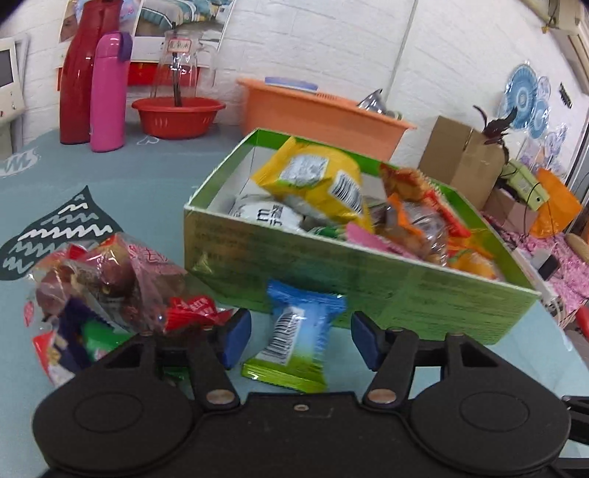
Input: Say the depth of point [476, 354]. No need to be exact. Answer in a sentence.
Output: The scene depth at point [476, 354] is 7 cm.
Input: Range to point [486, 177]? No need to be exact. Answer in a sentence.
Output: The distance from the camera to point [486, 177] is 72 cm.
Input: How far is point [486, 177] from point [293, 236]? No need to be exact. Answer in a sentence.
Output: As the crow flies, point [486, 177] to point [293, 236] is 86 cm.
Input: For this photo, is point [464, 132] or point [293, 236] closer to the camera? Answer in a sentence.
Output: When point [464, 132] and point [293, 236] are compared by distance to the camera, the closer is point [293, 236].
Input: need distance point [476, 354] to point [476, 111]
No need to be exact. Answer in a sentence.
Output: Taking depth into account, point [476, 354] and point [476, 111] are 100 cm apart.
